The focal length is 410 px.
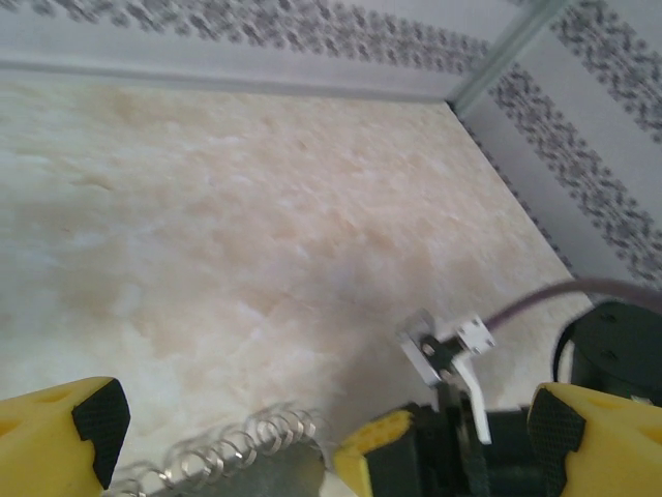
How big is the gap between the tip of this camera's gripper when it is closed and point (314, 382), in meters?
0.242

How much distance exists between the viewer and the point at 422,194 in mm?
538

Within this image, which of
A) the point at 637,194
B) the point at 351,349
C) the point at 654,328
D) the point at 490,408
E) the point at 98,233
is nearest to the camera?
the point at 654,328

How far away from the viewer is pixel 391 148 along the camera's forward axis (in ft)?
1.838

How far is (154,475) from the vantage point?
244 mm

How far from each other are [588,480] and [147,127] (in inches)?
15.99

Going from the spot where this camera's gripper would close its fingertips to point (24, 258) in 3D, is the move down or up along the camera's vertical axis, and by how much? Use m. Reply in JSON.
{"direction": "up", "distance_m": 0.030}

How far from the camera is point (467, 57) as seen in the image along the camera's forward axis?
0.694 meters

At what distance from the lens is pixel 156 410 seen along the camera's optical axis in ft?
0.863

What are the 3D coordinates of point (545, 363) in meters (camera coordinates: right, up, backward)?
(0.260, -0.131, -0.474)

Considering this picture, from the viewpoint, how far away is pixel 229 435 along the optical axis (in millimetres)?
275

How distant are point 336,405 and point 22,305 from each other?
0.759 feet

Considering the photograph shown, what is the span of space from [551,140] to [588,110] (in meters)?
0.067

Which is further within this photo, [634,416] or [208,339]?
[208,339]

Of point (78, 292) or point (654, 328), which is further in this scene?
point (78, 292)

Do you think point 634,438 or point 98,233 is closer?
point 634,438

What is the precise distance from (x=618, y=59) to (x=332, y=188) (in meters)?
0.494

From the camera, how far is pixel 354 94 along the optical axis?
61.8 cm

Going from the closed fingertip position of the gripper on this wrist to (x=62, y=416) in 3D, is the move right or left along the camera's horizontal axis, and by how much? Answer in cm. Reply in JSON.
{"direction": "left", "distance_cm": 4.9}

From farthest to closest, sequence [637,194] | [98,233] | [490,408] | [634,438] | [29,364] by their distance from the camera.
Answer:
[637,194]
[490,408]
[98,233]
[29,364]
[634,438]

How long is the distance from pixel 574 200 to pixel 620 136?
0.113 m

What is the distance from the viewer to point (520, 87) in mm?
705

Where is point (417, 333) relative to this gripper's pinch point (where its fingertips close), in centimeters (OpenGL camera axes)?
(5.8, -1.8, -16.4)

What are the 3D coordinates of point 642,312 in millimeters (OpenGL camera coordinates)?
(169, -32, -214)

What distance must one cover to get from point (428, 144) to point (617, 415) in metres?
0.587

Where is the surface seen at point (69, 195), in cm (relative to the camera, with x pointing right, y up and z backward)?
(-19.6, 4.4, -31.0)

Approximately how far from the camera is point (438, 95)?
749mm
